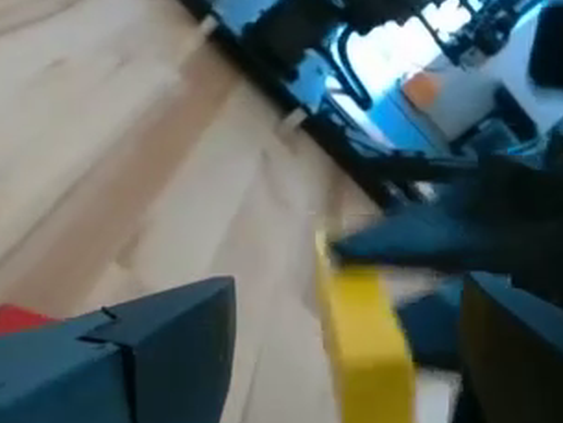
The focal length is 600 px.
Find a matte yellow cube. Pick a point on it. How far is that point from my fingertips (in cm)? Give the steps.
Where the fingertips would meet: pixel (347, 303), depth ≈ 11.0 cm
Matte yellow cube: pixel (373, 374), depth ≈ 14.7 cm
Ahead = object depth − fingertip depth = 14.7 − 11.0 = 3.7 cm
Right of the fingertips ≈ 1.0 cm
Down from the fingertips ≈ 2.4 cm
Total distance = √(ahead² + right² + down²) = √(3.7² + 1.0² + 2.4²) = 4.5 cm
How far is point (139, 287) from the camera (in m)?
0.269
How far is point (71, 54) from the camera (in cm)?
33.9
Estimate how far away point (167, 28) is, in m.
0.455
